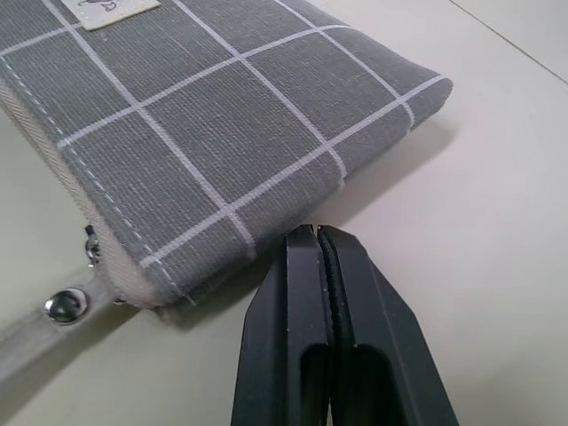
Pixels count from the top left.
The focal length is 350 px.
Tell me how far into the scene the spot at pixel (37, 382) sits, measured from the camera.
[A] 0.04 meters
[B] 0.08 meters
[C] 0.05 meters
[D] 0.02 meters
B
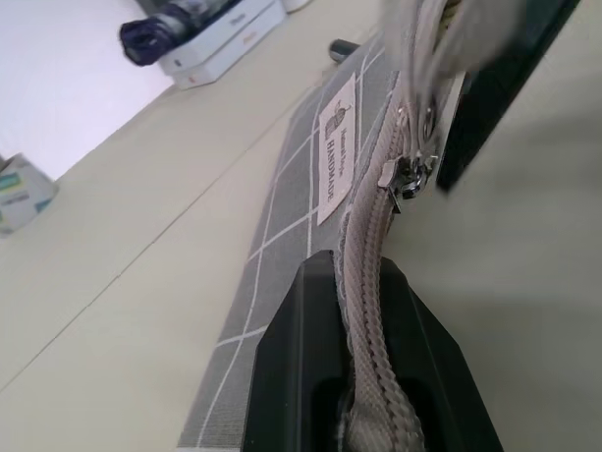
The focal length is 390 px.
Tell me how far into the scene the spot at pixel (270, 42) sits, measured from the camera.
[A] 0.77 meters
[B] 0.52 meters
B
